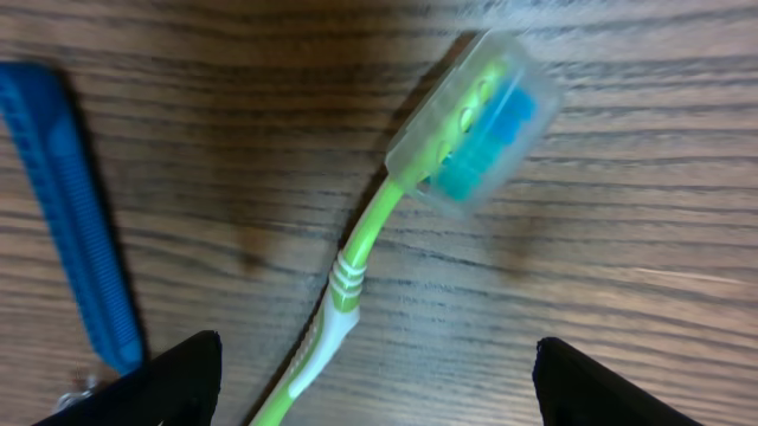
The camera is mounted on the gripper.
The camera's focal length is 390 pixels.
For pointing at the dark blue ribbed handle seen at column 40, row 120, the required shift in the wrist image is up.
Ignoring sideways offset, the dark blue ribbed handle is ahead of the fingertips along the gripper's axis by 0.014 m.
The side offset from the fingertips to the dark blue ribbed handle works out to 0.074 m left.
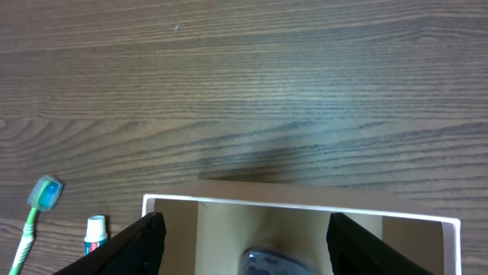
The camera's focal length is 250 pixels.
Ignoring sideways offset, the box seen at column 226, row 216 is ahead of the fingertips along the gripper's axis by 0.127 m.
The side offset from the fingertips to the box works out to 0.017 m left.
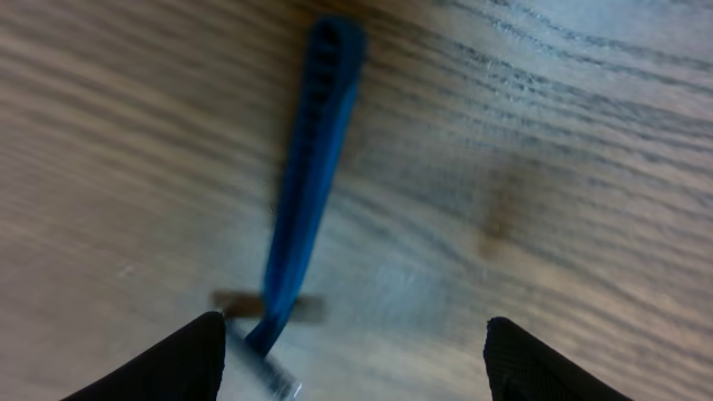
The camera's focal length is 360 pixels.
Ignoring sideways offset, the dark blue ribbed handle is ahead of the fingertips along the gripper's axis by 0.020 m.
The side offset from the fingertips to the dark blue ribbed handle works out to 0.004 m left.
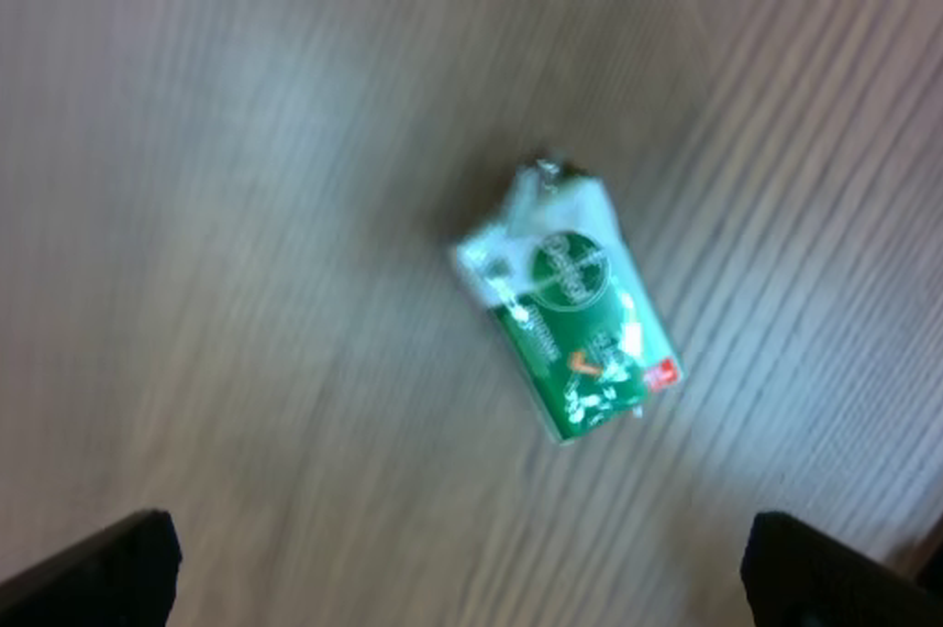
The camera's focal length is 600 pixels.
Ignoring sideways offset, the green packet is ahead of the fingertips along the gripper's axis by 0.125 m.
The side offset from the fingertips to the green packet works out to 0.031 m right.
